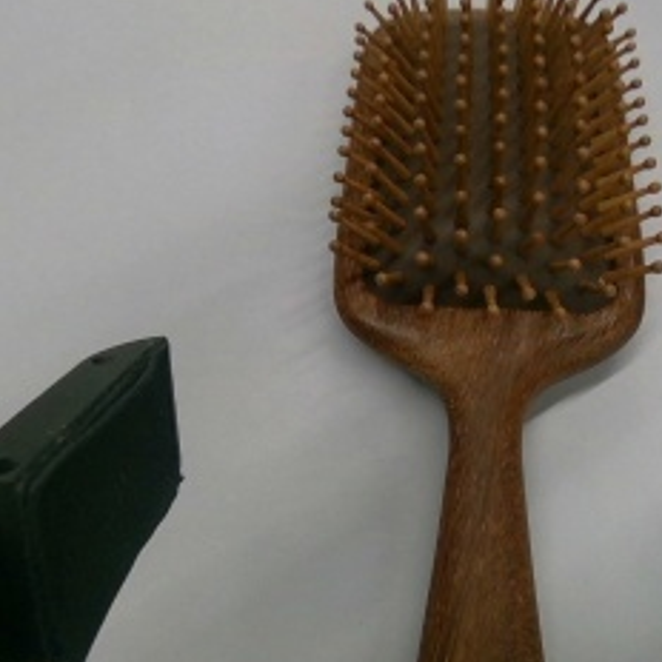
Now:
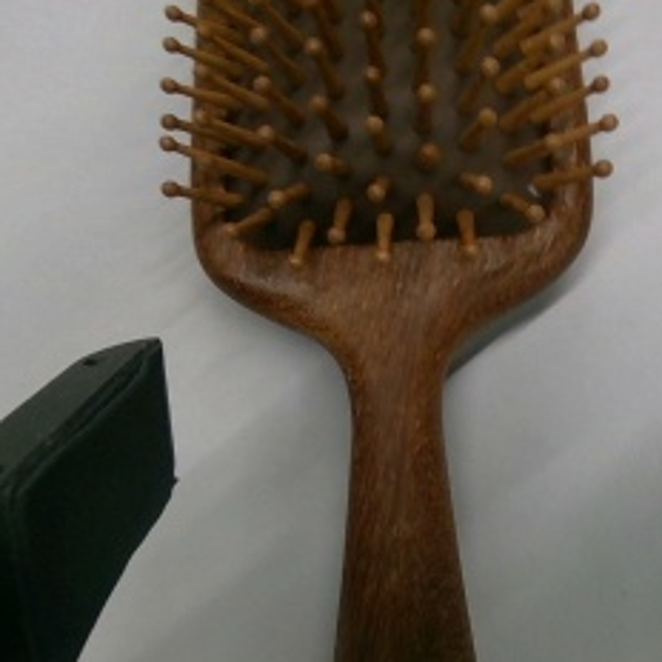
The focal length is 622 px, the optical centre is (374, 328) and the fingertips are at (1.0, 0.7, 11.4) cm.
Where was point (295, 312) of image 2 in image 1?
[411, 352]
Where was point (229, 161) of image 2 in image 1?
[376, 234]
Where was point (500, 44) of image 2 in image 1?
[585, 176]
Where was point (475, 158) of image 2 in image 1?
[560, 253]
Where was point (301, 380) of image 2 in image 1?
[401, 415]
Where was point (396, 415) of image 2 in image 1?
[489, 437]
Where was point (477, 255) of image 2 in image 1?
[559, 323]
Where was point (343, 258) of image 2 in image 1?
[453, 316]
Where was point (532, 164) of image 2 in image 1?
[601, 262]
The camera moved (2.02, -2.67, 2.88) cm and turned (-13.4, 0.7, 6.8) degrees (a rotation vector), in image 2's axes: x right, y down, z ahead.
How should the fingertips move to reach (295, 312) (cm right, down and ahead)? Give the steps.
Match in image 1: (411, 352)
Lens distortion: small
With the camera's turn undone = (411, 352) rotated by (13.4, -0.7, -6.8) degrees = (398, 201)
Parallax in y = 201 − 312 = -111 px
Pixels from centre = 201 − 328 = -127 px
Depth = (focal length × move down − pixels from centre × move ahead) / parallax = (622 × (-2.67) − (-127) × 2.88) / (-111) = (-1660.74 − (-365.76)) / (-111) = -1294.98 / (-111) = 11.7 cm
Right of the camera = (x − centre x) × depth / focal length = (295 − 374) × 11.7 / 622 = -1.5 cm
Down from the camera = (y − centre y) × depth / focal length = (312 − 328) × 11.7 / 622 = -0.3 cm
Offset = (right, down, depth) − fingertips = (-1.5, -0.3, 11.7) − (1.0, 0.7, 11.4) = (-2.5, -1.0, 0.3) cm
If I closed now, would that point be between the fingertips? maybe
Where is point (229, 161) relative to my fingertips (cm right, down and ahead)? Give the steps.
Match in image 1: (376, 234)
Lens distortion: small
With the camera's turn undone = (376, 234) rotated by (13.4, -0.7, -6.8) degrees = (347, 78)
Parallax in x = 347 − 229 = 118 px
Pixels from centre = 347 − 374 = -27 px
Depth = (focal length × move right − pixels from centre × move ahead) / parallax = (622 × 2.02 − (-27) × 2.88) / 118 = (1256.44 − (-77.76)) / 118 = 1334.2 / 118 = 11.3 cm
Right of the camera = (x − centre x) × depth / focal length = (229 − 374) × 11.3 / 622 = -2.6 cm
Down from the camera = (y − centre y) × depth / focal length = (161 − 328) × 11.3 / 622 = -3.0 cm
Offset = (right, down, depth) − fingertips = (-2.6, -3.0, 11.3) − (1.0, 0.7, 11.4) = (-3.6, -3.7, -0.1) cm
If I closed now, would that point be between the fingertips? no
